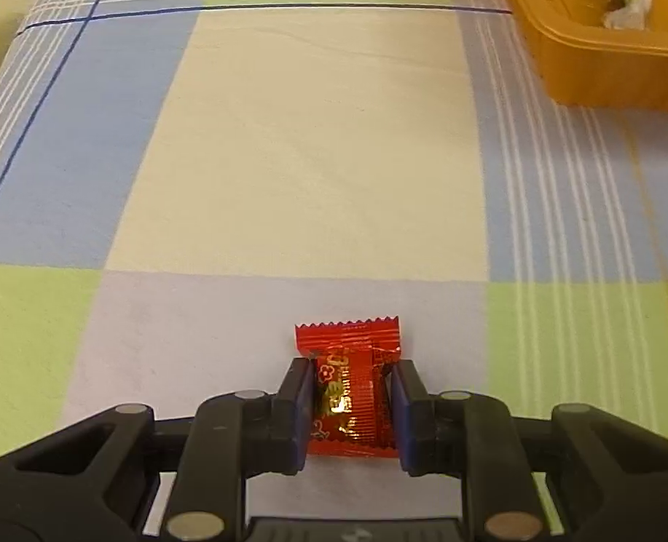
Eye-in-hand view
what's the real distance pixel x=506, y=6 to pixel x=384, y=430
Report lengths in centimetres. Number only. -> 25.3
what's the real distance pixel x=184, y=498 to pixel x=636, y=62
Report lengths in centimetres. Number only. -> 23.0
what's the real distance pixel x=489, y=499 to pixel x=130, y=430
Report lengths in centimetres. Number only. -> 6.0
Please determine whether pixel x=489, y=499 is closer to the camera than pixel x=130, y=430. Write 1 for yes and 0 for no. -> 1
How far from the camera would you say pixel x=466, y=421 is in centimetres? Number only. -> 9.4
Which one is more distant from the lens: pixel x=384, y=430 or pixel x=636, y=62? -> pixel x=636, y=62
